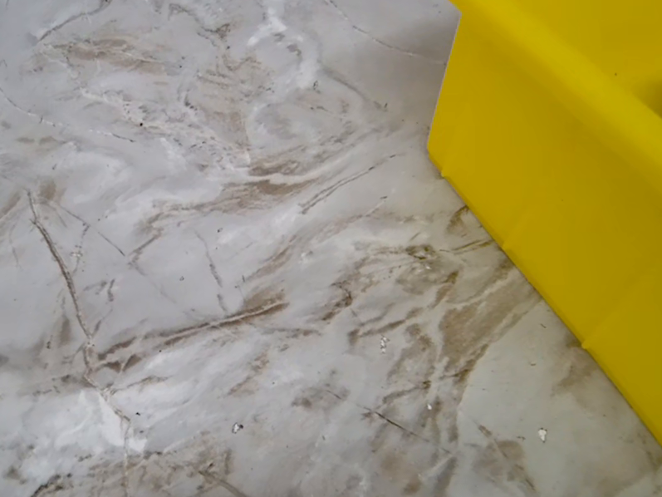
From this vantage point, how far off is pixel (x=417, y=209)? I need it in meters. 0.264 meters.
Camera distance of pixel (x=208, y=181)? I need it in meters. 0.266 meters.
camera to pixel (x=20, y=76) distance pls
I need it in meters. 0.306 meters.
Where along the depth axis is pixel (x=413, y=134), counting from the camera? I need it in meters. 0.293 meters.
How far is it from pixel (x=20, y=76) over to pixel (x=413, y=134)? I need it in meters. 0.216 meters.
